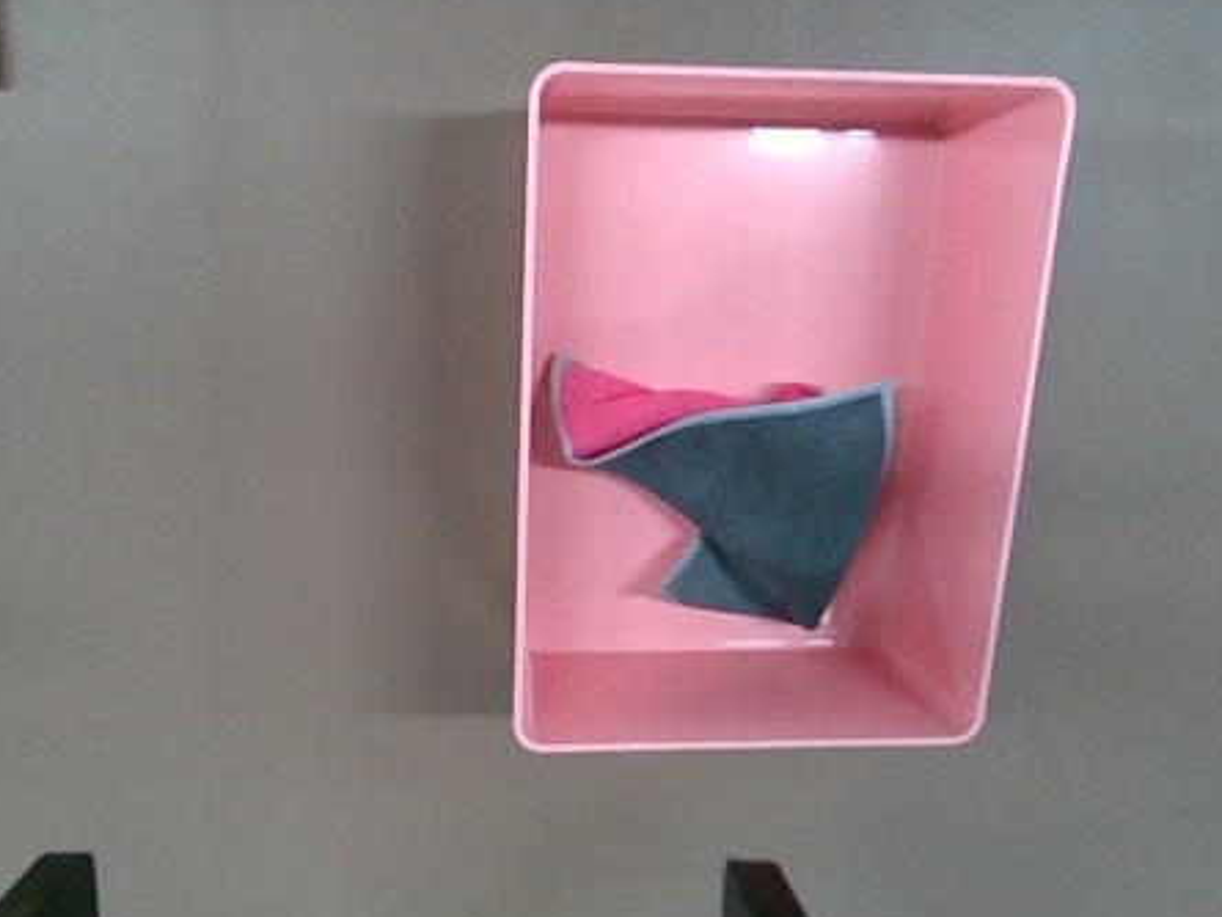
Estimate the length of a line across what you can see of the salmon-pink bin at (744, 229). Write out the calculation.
Real span ≈ 25.1 cm
Edge pixels: (522, 406), (1029, 421)
Span in the image = √((1029 − 522)² + (421 − 406)²) = 507 px
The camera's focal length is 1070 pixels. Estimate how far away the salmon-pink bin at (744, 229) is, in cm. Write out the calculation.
Depth = focal length × real span ÷ span in the image = 1070 × 25.1 ÷ 507 = 53.0 cm
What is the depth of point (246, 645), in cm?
60.6
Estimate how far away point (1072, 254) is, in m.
0.577
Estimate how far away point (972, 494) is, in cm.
54.2
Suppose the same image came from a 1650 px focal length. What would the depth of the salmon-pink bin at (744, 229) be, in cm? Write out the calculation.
Depth = focal length × real span ÷ span in the image = 1650 × 25.1 ÷ 507 = 81.7 cm
